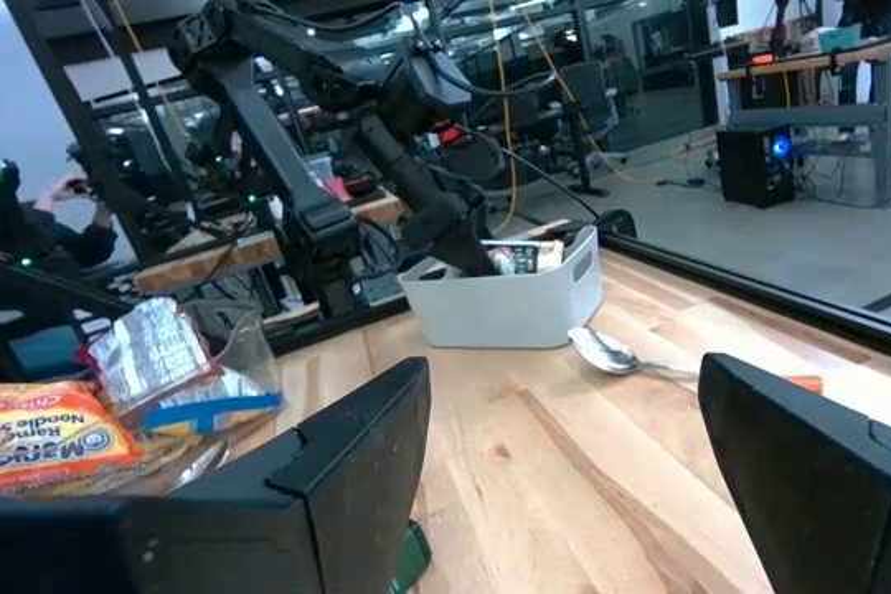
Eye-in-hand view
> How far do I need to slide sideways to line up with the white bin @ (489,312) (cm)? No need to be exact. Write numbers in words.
five centimetres to the left
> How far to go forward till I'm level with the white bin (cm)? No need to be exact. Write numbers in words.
thirty-nine centimetres
